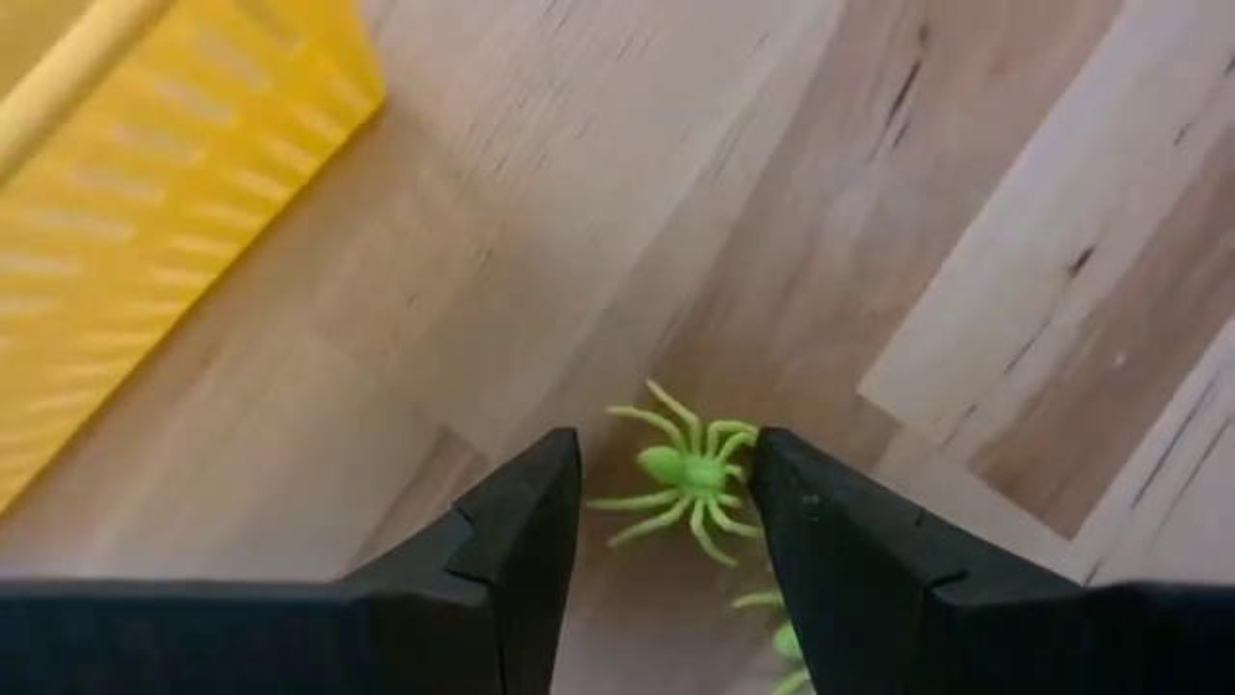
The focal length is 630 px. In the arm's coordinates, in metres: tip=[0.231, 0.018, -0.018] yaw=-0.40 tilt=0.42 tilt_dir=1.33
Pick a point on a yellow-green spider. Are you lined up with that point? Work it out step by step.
Yellow-green spider: at (674, 473)
Going straight down, the gripper lands at: (679, 462)
Gap right in the picture ≈ -0.001 m
Gap up in the picture ≈ -0.001 m
Picture right, in the arm's axes = (cos(yaw), sin(yaw)) = (cos(-0.40), sin(-0.40)) = (0.921, -0.389)
Picture up, in the arm's axes = (-sin(yaw), cos(yaw)) = (0.389, 0.921)
Move = gap right × picture right + gap up × picture up = -0.001 × (0.921, -0.389) + (-0.001) × (0.389, 0.921) = (-0.001, -0.001) m
Target = tip + move = (0.231, 0.018) + (-0.001, -0.001) = (0.230, 0.017) m
Distance to move = √((-0.001)² + (-0.001)²) = 0.001 m
Lined up (within 0.02 m)? 0.001 < 0.02, so yes
